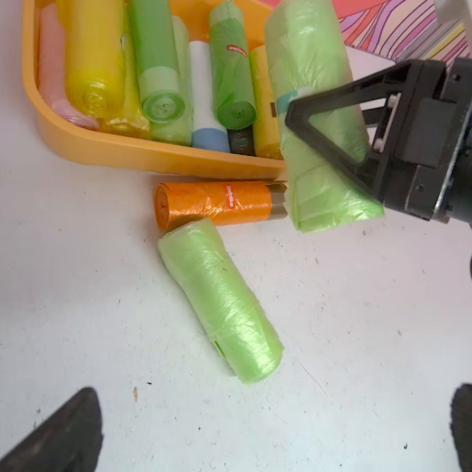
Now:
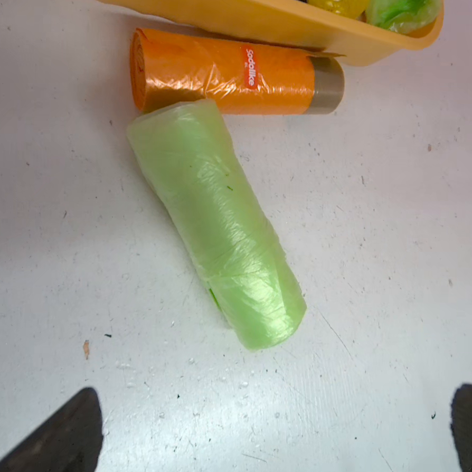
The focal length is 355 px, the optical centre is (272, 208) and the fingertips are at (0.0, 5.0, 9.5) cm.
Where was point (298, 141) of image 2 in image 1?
[266, 239]
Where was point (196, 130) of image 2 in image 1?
[201, 236]
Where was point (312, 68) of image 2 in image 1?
[269, 191]
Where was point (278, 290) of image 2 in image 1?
[262, 334]
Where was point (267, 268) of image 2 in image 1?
[253, 319]
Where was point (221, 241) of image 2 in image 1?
[220, 304]
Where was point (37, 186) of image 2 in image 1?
[102, 284]
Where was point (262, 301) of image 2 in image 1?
[251, 343]
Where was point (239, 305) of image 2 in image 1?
[236, 347]
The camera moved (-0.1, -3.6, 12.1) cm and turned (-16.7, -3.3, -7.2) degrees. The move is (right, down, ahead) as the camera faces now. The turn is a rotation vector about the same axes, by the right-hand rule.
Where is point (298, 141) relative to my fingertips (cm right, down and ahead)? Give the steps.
Match in image 1: (266, 239)
Lens distortion: small
With the camera's turn undone = (266, 239) rotated by (16.7, 3.3, 7.2) degrees = (289, 135)
Disparity in x = 289 - 298 = -9 px, too small to triangulate
Depth by eye ≈ 29.0 cm
Right of the camera ≈ 2.1 cm
Down from the camera ≈ -5.1 cm
Offset = (right, down, depth) - fingertips = (2.1, -5.1, 29.0) - (0.0, 5.0, 9.5) = (2.1, -10.1, 19.5) cm
Between the fingers? no
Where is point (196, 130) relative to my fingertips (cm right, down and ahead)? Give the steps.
Match in image 1: (201, 236)
Lens distortion: small
With the camera's turn undone = (201, 236) rotated by (16.7, 3.3, 7.2) degrees = (224, 124)
Disparity in x = 224 - 196 = 28 px
Pixels from centre = 224 - 272 = -48 px
Depth = (focal length × move right - pixels from centre × move ahead) / disparity = (355 × (-0.1) - (-48) × 12.1) / 28 = (-35.5 - (-580.8)) / 28 = 545.3 / 28 = 19.5 cm
Right of the camera ≈ -4.2 cm
Down from the camera ≈ -4.0 cm
Offset = (right, down, depth) - fingertips = (-4.2, -4.0, 19.5) - (0.0, 5.0, 9.5) = (-4.2, -9.0, 10.0) cm
Between the fingers? no
